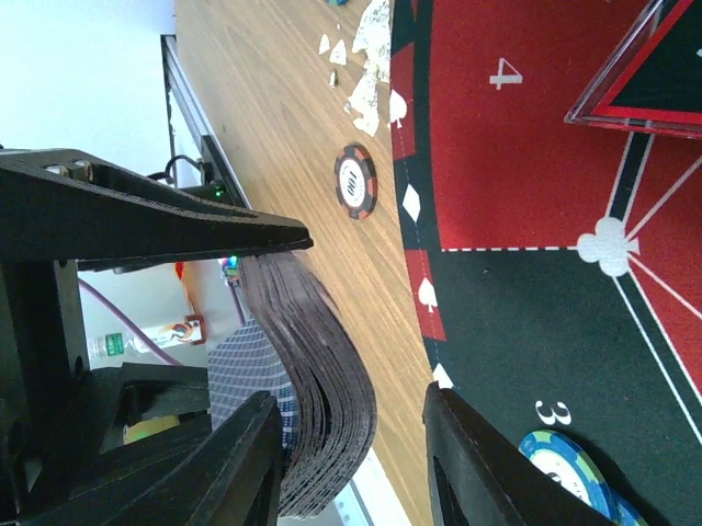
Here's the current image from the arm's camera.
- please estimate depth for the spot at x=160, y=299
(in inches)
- 33.3 inches
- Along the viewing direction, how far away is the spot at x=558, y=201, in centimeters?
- 13.0 centimeters
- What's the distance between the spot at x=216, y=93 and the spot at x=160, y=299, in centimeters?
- 53.2 centimeters
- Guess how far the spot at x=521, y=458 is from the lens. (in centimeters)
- 6.3 centimeters
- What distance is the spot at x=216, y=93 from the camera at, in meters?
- 0.439 meters
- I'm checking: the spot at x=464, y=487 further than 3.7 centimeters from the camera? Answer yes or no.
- yes
